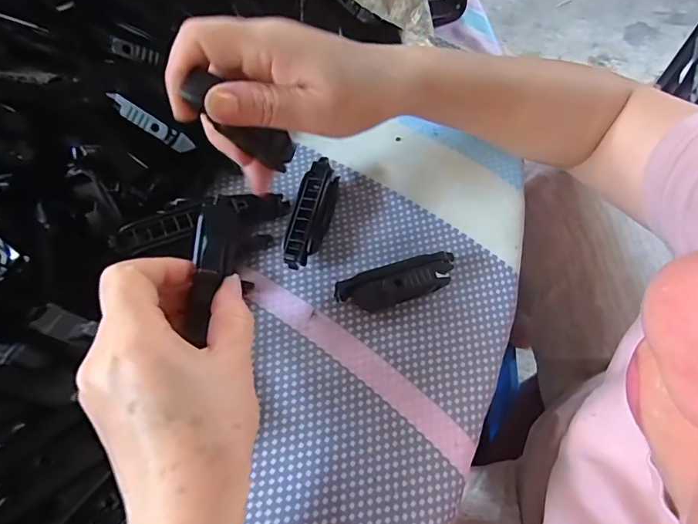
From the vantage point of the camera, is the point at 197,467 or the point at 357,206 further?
the point at 357,206

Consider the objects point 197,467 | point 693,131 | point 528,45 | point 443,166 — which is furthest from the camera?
point 528,45

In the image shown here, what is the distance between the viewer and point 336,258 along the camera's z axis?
0.31 m

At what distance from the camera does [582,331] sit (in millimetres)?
427

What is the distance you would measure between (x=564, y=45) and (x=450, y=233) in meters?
1.60

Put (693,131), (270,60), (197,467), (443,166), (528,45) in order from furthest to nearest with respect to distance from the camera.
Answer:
(528,45) > (443,166) > (693,131) > (270,60) > (197,467)

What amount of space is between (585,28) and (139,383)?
1879 mm

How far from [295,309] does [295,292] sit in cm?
1.2

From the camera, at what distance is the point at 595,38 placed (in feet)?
4.92

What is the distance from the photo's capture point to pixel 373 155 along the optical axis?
13.54 inches

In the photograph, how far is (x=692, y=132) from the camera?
0.25m

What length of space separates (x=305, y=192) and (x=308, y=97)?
0.10 meters

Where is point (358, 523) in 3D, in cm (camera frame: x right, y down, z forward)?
(0.6, 14.5, 24.7)

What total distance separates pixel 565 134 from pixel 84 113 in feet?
1.09

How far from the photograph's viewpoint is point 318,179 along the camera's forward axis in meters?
0.31

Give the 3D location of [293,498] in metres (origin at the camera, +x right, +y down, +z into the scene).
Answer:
(-0.030, 0.132, 0.256)

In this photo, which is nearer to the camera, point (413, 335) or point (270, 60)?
point (270, 60)

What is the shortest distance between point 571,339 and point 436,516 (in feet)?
0.91

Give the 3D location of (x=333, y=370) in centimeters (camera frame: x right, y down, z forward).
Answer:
(-0.8, 6.8, 28.3)

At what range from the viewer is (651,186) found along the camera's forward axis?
26.8 centimetres

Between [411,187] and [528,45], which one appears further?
[528,45]

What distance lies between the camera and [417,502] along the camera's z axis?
0.809 ft

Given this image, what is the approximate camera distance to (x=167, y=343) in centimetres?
19.7
